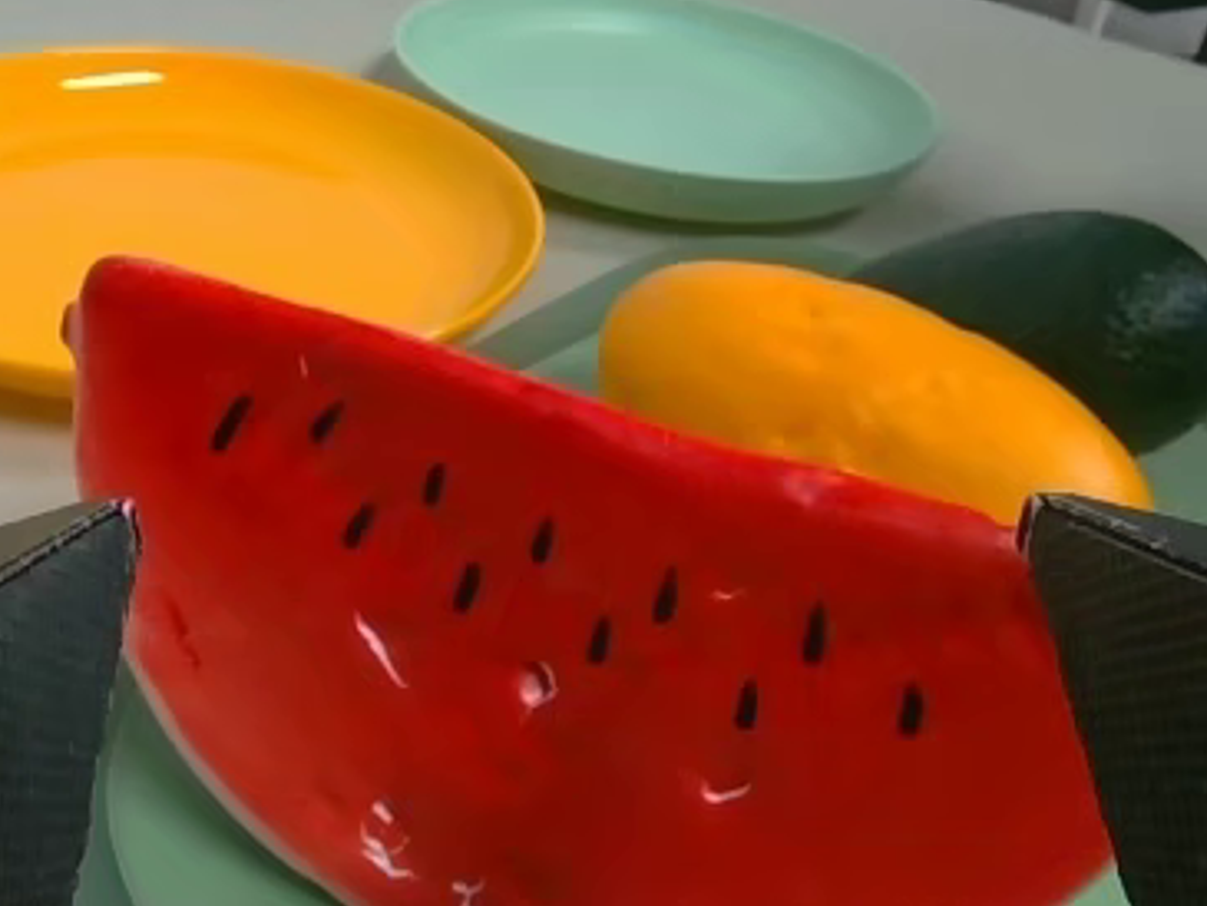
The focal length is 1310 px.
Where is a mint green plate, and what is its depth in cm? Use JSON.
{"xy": [712, 107], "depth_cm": 48.2}
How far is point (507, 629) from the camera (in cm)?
16.4
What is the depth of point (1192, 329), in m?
0.275
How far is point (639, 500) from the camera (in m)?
0.157
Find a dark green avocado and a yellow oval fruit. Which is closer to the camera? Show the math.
Dark green avocado: at (1102, 299), depth ≈ 27.6 cm
Yellow oval fruit: at (772, 358), depth ≈ 23.5 cm
Comparison: 23.5 < 27.6
Closer to the camera: yellow oval fruit
